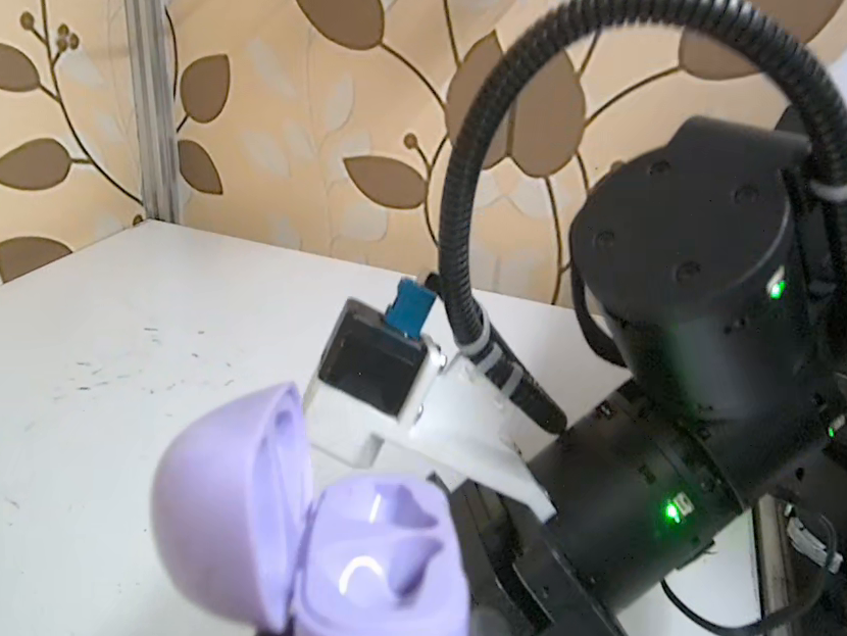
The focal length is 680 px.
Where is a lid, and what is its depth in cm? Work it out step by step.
Position in the image: (232, 482)
Opposite edges: (153, 484), (306, 512)
Size in the image = sqrt((306 - 153)**2 + (512 - 484)**2) = 156 px
True size ~ 1.9 cm
Depth = focal length * true size / size in the image = 680 * 1.9 / 156 = 8.3 cm
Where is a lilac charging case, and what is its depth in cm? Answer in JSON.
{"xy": [319, 576], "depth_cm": 7.8}
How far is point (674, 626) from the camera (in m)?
0.358
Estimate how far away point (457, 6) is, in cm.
71.0
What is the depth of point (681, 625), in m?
0.358
